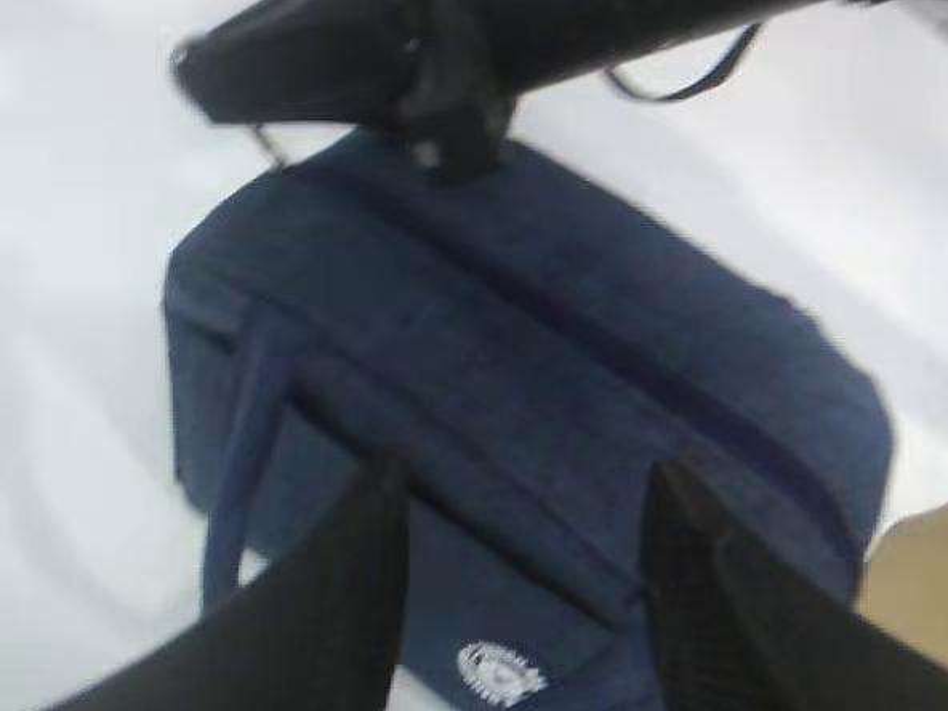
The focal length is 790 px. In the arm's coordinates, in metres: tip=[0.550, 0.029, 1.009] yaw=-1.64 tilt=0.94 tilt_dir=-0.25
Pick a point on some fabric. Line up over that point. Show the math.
Fabric: at (524, 338)
Going straight down, the gripper lands at: (371, 695)
Error right in the picture: about 0.013 m
Error up in the picture: about 0.066 m
Picture right, in the arm's axes = (cos(yaw), sin(yaw)) = (cos(-1.64), sin(-1.64)) = (-0.069, -0.998)
Picture up, in the arm's axes = (-sin(yaw), cos(yaw)) = (0.998, -0.069)
Move = error right * picture right + error up * picture up = 0.013 * (-0.069, -0.998) + 0.066 * (0.998, -0.069) = (0.065, -0.018) m
Target = tip + move = (0.550, 0.029) + (0.065, -0.018) = (0.615, 0.011) m
Distance to move = sqrt(0.065^2 + (-0.018)^2) = 0.067 m
Lined up already (within 0.02 m)? 0.067 >= 0.02, so no
